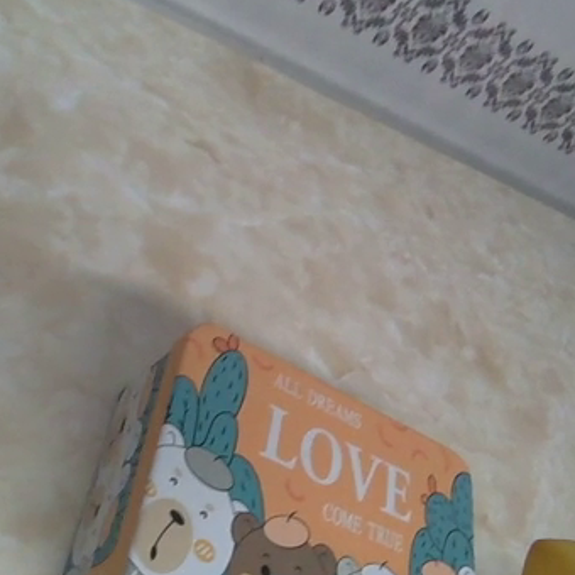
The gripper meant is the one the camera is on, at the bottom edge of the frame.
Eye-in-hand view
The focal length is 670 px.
Query: What forward advance puts the fingertips level with the cartoon-printed box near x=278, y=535, in centimeters? No need to be exact. Spell it out.
Result: Thirteen centimetres.
Query: Is the gripper more to the left than the cartoon-printed box is? Write 1 for yes and 0 for no.
Result: 1
